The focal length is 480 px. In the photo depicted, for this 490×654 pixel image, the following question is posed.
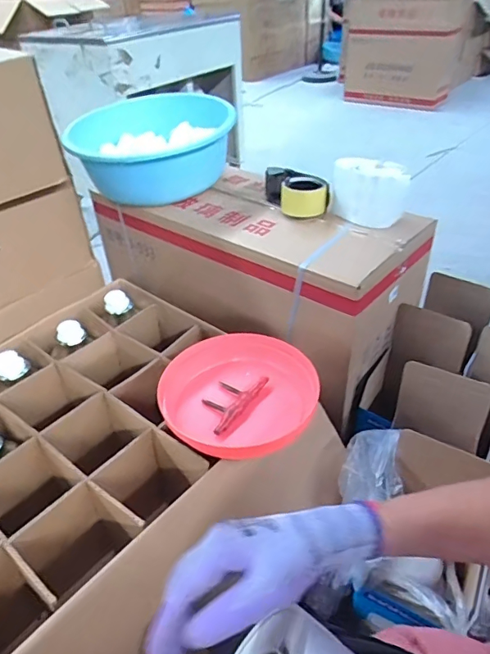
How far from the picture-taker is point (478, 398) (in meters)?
0.74

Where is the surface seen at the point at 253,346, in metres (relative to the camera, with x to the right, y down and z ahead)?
(0.014, 0.032, 0.783)

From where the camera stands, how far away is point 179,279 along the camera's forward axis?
107.0cm

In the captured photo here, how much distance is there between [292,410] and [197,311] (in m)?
0.43

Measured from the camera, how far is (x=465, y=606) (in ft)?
1.92

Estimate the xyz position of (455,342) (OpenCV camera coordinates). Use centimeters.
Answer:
(38.4, 2.9, 86.8)

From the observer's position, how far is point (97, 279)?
105.9cm

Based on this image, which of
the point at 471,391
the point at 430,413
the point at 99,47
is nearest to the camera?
the point at 471,391

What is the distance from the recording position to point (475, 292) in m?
0.98

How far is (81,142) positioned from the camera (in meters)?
1.55

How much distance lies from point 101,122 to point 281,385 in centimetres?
111.1

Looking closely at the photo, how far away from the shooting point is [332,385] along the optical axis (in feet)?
3.03

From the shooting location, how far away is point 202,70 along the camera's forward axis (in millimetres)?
2193

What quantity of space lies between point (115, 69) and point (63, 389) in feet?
4.64

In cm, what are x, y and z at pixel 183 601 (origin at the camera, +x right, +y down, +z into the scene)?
(-4.3, 19.2, 33.2)

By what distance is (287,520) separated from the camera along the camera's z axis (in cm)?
36.1

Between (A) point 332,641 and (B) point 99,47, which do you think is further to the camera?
(B) point 99,47

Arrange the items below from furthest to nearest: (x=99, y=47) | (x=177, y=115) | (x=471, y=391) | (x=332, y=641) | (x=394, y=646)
1. (x=99, y=47)
2. (x=177, y=115)
3. (x=471, y=391)
4. (x=394, y=646)
5. (x=332, y=641)

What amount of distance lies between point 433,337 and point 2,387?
77.1 centimetres

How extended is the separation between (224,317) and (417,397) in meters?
0.42

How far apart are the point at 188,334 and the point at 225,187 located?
39.1 centimetres

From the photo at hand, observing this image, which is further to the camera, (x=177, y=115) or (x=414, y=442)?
(x=177, y=115)

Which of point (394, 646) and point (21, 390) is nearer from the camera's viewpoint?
point (394, 646)
